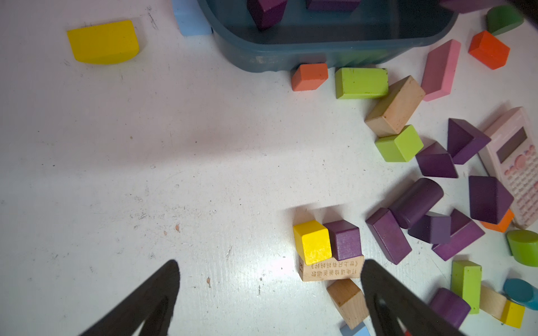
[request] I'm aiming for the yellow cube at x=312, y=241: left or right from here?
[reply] Right
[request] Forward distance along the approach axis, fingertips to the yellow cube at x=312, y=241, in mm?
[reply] 74 millimeters
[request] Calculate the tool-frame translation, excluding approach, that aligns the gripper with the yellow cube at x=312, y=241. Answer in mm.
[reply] 42 millimeters to the right, 61 millimeters down
